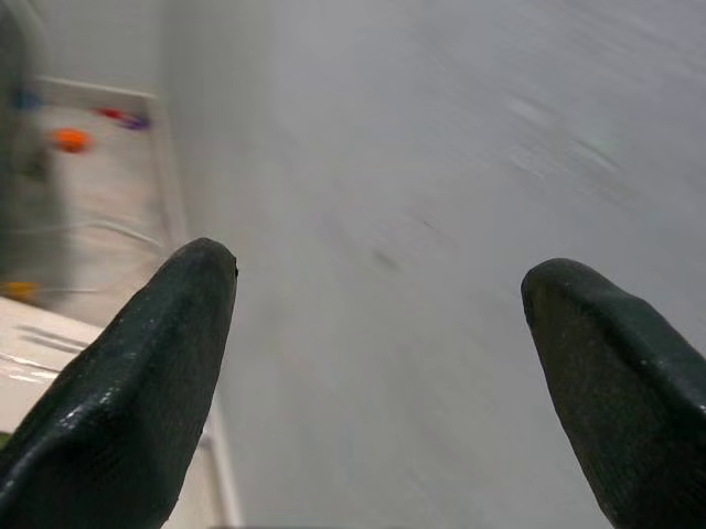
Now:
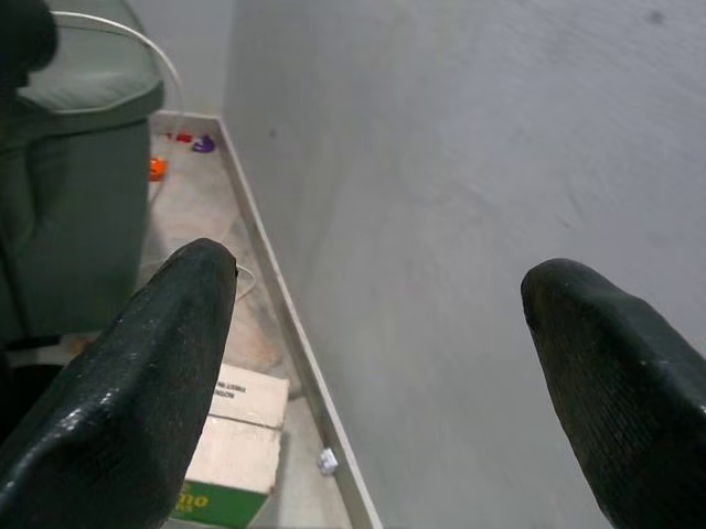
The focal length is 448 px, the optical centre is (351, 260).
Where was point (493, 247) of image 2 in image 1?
[281, 169]
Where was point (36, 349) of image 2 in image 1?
out of view
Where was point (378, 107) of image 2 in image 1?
[225, 51]
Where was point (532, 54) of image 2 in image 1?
out of view
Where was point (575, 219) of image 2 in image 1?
[321, 122]
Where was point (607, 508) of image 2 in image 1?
on the gripper
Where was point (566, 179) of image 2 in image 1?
[315, 81]
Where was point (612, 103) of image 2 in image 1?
out of view
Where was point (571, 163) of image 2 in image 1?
[318, 64]
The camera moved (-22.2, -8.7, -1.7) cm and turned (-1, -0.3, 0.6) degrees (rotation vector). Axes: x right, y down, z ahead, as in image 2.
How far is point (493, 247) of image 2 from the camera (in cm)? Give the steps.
In image 1: (281, 169)
Lens distortion: small
With the camera's turn undone = (281, 169) rotated by (1, 0.3, -0.6) degrees = (282, 162)
Disparity in x = 282 - 493 = -211 px
Pixels from centre = 282 - 351 = -69 px
Depth = (focal length · move right - pixels from centre · move ahead) / disparity = (448 · (-22.2) - (-69) · (-1.7)) / (-211) = (-9945.6 - 117.3) / (-211) = -10062.9 / (-211) = 47.7 cm
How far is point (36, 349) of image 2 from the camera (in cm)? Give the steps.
In image 1: out of view, so can't triangulate
Depth ≈ 86.1 cm
